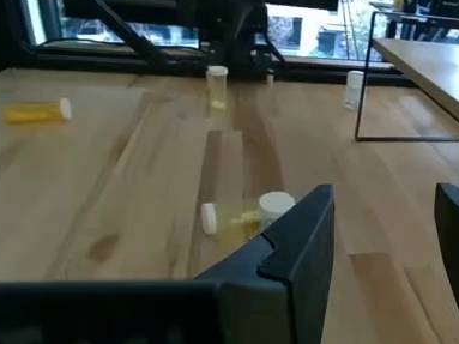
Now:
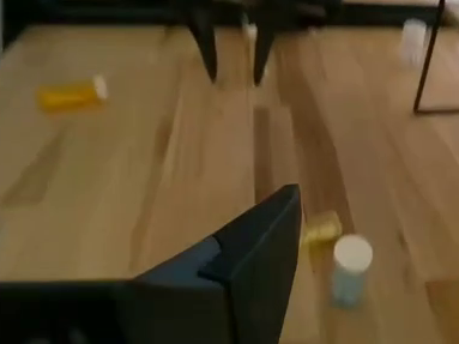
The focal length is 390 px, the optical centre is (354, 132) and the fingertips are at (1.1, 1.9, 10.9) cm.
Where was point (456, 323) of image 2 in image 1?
[376, 283]
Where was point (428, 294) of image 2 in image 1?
[353, 263]
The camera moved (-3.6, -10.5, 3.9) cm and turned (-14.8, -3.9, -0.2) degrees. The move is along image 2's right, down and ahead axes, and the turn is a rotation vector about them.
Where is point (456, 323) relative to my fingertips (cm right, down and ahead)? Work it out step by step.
Same point in image 1: (376, 283)
Lens distortion: small
Corrected for the turn = (376, 283) rotated by (14.8, 3.9, 0.2) degrees = (400, 176)
Shift in y = 176 − 323 = -147 px
Pixels from centre = 176 − 132 = 44 px
Depth = (focal length × move down − pixels from centre × move ahead) ÷ shift = (390 × (-10.5) − 44 × 3.9) ÷ (-147) = (-4095 − 171.6) ÷ (-147) = -4266.6 ÷ (-147) = 29.0 cm
Right of the camera = (x − centre x) × depth ÷ focal length = (456 − 354) × 29.0 ÷ 390 = 7.6 cm
Down from the camera = (y − centre y) × depth ÷ focal length = (323 − 132) × 29.0 ÷ 390 = 14.2 cm
From the fingertips = (right, down, depth) − fingertips = (7.6, 14.2, 29.0) − (1.1, 1.9, 10.9) = (6.5, 12.3, 18.1) cm
Between the fingers? no
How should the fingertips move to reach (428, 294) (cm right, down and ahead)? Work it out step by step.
Same point in image 1: (353, 263)
Lens distortion: small
Corrected for the turn = (353, 263) rotated by (14.8, 3.9, 0.2) degrees = (379, 158)
Shift in y = 158 − 294 = -136 px
Pixels from centre = 158 − 132 = 26 px
Depth = (focal length × move down − pixels from centre × move ahead) ÷ shift = (390 × (-10.5) − 26 × 3.9) ÷ (-136) = (-4095 − 101.4) ÷ (-136) = -4196.4 ÷ (-136) = 30.9 cm
Right of the camera = (x − centre x) × depth ÷ focal length = (428 − 354) × 30.9 ÷ 390 = 5.9 cm
Down from the camera = (y − centre y) × depth ÷ focal length = (294 − 132) × 30.9 ÷ 390 = 12.8 cm
From the fingertips = (right, down, depth) − fingertips = (5.9, 12.8, 30.9) − (1.1, 1.9, 10.9) = (4.8, 10.9, 20.0) cm
Between the fingers? no
